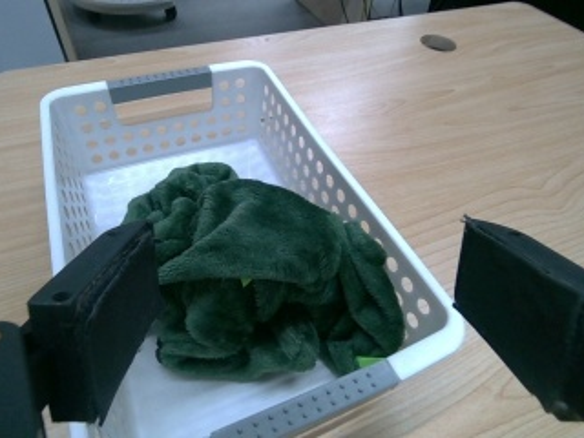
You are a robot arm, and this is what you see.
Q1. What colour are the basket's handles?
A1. Grey

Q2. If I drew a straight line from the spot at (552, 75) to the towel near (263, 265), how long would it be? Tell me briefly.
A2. The distance of the spot at (552, 75) from the towel near (263, 265) is about 52.2cm.

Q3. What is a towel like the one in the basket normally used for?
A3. It is normally used for drying or wiping things.

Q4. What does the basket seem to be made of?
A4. Plastic

